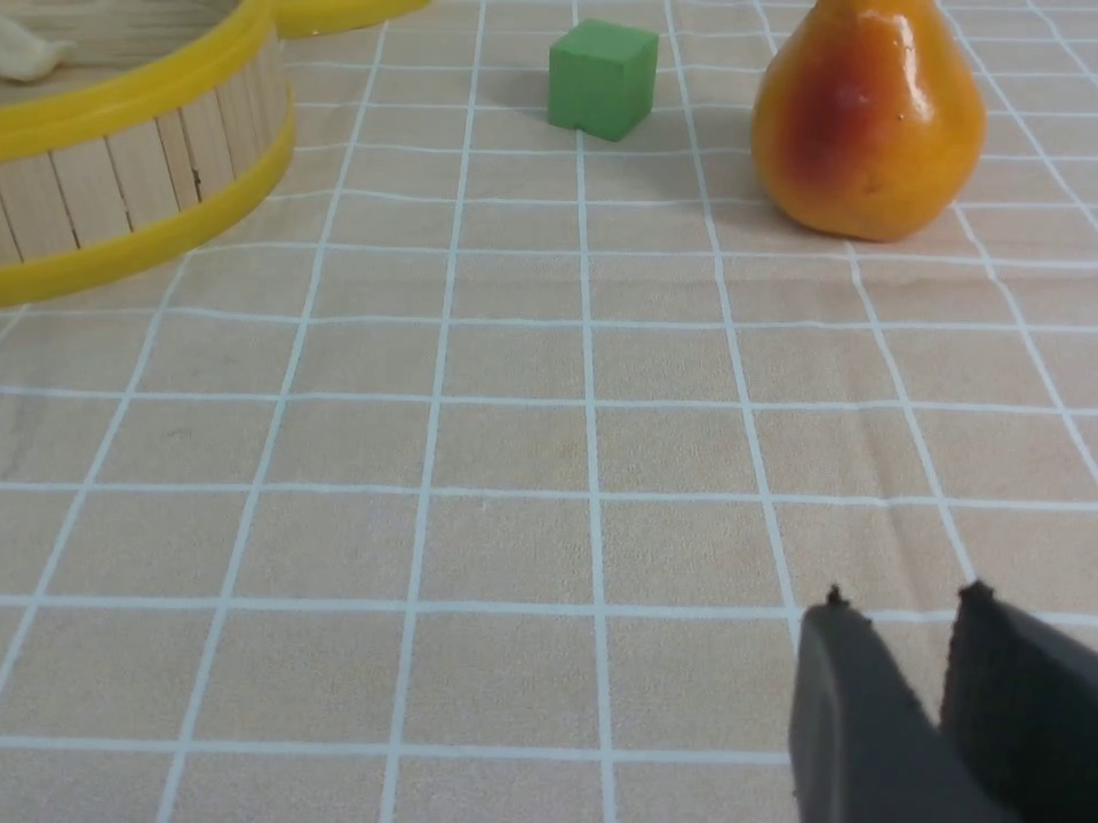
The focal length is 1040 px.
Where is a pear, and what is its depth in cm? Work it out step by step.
Location: (866, 114)
Edge pixels: (752, 121), (985, 121)
Apparent size = 985 - 752 = 233 px
True size: about 7.9 cm
Depth = focal length * true size / apparent size = 1040 * 7.9 / 233 = 35.3 cm
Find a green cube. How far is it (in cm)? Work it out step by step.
Location: (603, 78)
Edge pixels: (549, 74), (654, 85)
Apparent size = sqrt((654 - 549)^2 + (85 - 74)^2) = 106 px
True size: about 4.5 cm
Depth = focal length * true size / apparent size = 1040 * 4.5 / 106 = 44.2 cm
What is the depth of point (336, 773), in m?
0.24
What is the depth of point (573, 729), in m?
0.24
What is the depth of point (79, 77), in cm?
43.2
